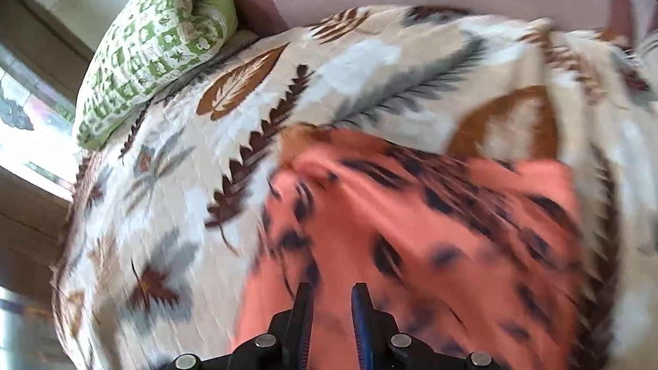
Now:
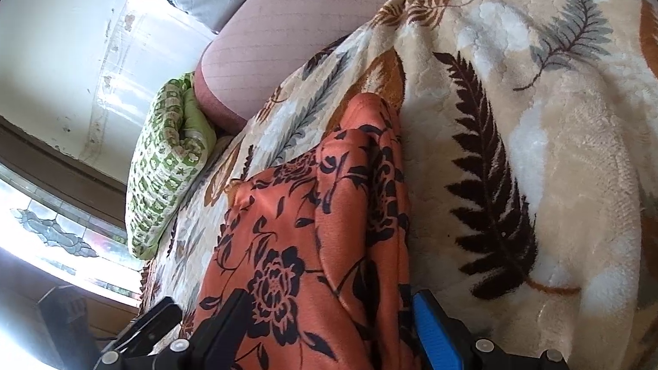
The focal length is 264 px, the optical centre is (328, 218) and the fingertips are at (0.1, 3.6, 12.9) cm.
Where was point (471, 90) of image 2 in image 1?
[615, 214]
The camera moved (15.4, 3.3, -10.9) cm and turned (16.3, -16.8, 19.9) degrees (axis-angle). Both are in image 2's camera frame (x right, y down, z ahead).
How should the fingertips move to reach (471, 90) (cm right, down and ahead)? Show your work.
Same point in image 1: (615, 214)
Lens distortion: too large to triangulate
Depth ≈ 16.9 cm
Right of the camera ≈ 11.4 cm
Down from the camera ≈ -10.2 cm
Offset = (right, down, depth) - fingertips = (11.4, -10.2, 16.9) - (0.1, 3.6, 12.9) = (11.3, -13.8, 4.0) cm
Would the fingertips close on that exact spot? no
